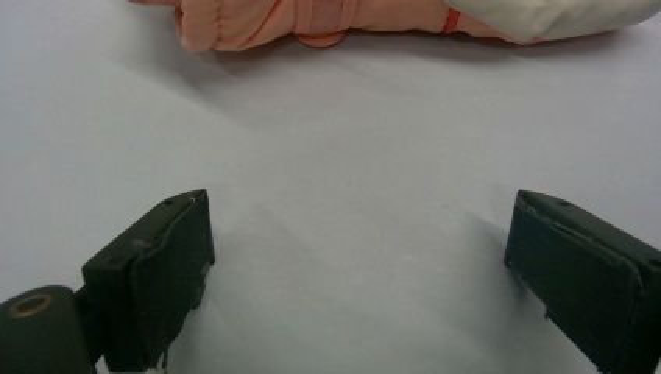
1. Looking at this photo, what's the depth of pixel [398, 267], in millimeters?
122
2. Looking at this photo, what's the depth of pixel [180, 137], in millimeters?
141
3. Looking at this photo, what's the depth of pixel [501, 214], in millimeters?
133
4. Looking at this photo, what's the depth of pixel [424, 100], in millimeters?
157
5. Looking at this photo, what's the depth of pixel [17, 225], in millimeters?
121
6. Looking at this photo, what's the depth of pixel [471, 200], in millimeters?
135
